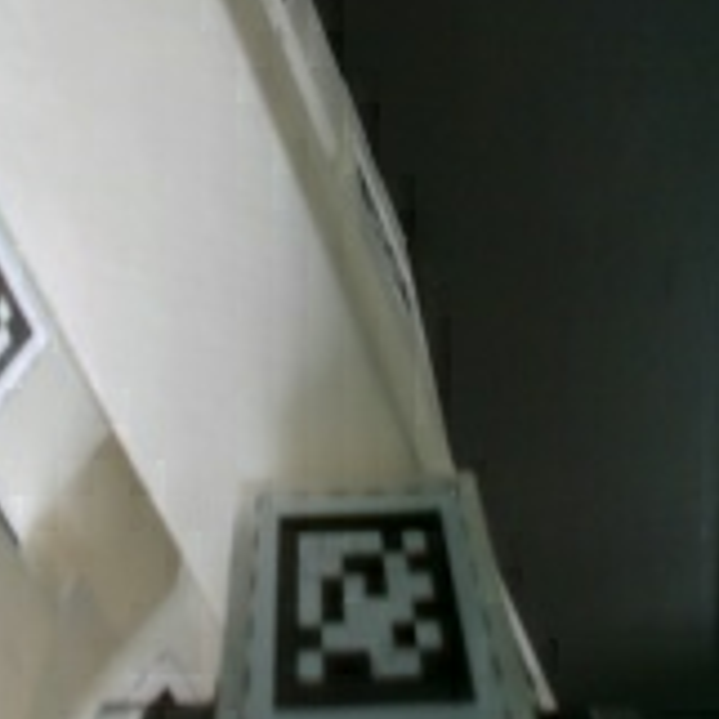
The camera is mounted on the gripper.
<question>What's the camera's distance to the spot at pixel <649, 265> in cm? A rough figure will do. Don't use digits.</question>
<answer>twenty centimetres</answer>
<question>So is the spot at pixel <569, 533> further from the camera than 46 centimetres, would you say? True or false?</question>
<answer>false</answer>
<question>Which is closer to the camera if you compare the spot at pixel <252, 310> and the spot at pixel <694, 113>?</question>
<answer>the spot at pixel <252, 310></answer>
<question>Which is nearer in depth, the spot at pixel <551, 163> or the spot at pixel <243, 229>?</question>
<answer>the spot at pixel <243, 229></answer>
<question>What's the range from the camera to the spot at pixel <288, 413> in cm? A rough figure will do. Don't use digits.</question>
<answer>ten centimetres</answer>
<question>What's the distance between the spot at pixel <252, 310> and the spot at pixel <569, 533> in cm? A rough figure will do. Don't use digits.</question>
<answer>fifteen centimetres</answer>
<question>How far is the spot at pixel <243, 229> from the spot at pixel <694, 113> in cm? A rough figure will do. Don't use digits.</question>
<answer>fourteen centimetres</answer>
